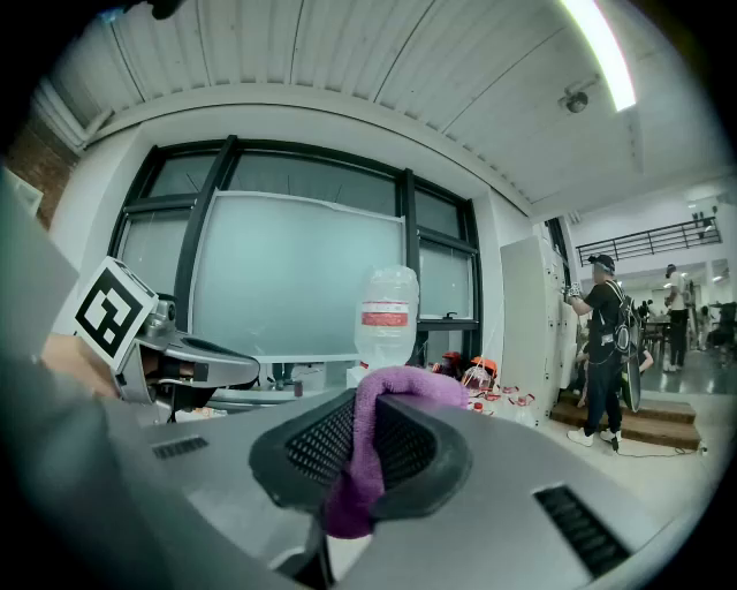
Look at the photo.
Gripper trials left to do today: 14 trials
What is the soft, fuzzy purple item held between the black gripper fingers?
A cloth or towel
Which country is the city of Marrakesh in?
Marrakesh is in Morocco.
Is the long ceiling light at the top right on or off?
On
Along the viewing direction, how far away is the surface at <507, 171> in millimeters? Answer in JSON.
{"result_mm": 1512}
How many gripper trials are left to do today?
14 trials
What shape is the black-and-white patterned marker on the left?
Square
